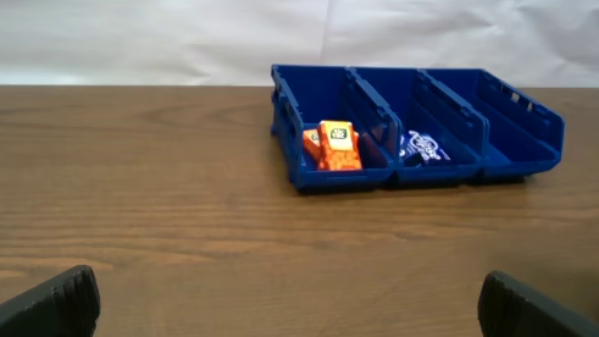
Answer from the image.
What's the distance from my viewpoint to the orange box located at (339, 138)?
The camera is 41.3 cm from the orange box located at (339, 138).
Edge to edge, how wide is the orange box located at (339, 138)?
Something like 4.0 cm.
